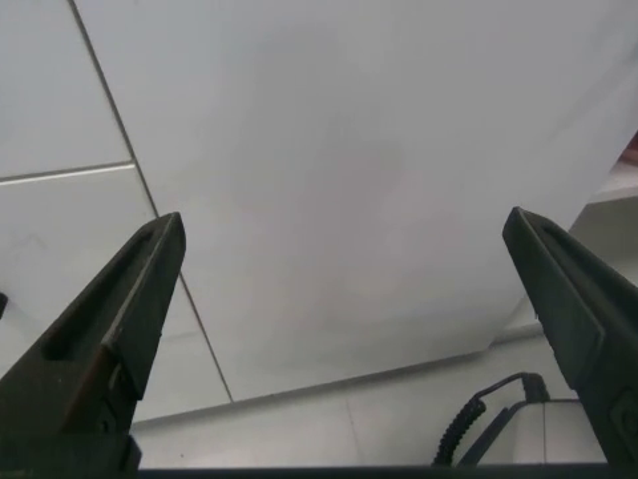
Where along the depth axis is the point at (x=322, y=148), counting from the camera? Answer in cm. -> around 29.9 centimeters
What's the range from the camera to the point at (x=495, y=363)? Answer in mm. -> around 783 millimeters
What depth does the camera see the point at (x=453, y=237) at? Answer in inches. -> around 16.7 inches
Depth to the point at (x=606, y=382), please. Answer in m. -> around 0.086 meters
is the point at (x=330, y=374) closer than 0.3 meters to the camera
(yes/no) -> no
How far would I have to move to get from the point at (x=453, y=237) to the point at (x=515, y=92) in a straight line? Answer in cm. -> around 15.8 centimeters
